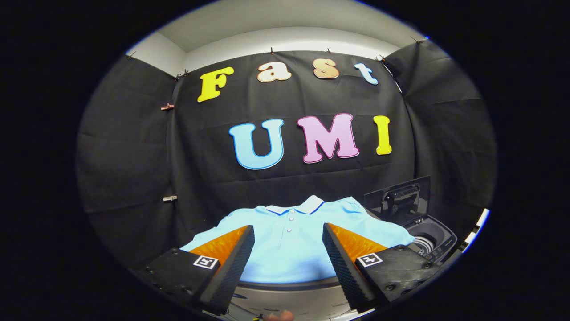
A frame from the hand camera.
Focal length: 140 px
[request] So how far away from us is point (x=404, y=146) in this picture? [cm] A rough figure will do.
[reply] 80
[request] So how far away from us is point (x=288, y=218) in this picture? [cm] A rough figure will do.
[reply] 30
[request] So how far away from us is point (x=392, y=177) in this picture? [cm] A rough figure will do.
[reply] 81
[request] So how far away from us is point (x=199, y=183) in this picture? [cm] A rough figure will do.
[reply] 72
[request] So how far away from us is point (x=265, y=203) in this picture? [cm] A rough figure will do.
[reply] 77
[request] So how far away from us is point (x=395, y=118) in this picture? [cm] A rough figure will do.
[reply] 81
